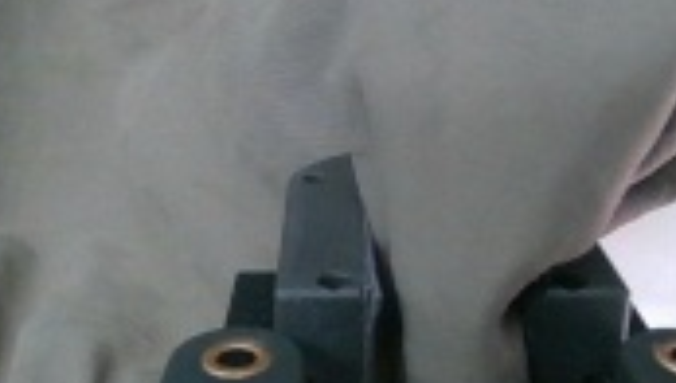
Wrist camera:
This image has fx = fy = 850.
Work out how far pixel (267, 302) is from the camera's viewpoint. Answer in cm. Answer in a sentence.
It's roughly 8.9 cm from the lens.
Is pixel (408, 338) at less than 4.2 cm from the camera? Reply YES or NO.
NO.
Say the depth of pixel (631, 13). Answer in cm. Tell me briefly.
About 7.9 cm.
Work out how far pixel (560, 189) is from the camera's viewpoint. Answer in cm. Tell me briefly.
Close to 7.9 cm.
Estimate how far from the lens pixel (463, 130) is. Answer in cm. Tell me briefly.
Close to 8.5 cm.
How far does pixel (455, 224) lie from the point of view of this shot, in cm? Tell me briefly.
8.5 cm from the camera.
What's the camera depth reading for pixel (466, 25), in cm? Tell me briefly.
Maybe 8.7 cm.
What is the distance between pixel (560, 189) and pixel (455, 224), measured point to point, in cm? Answer in a sentence.
It comes to 1.1 cm.
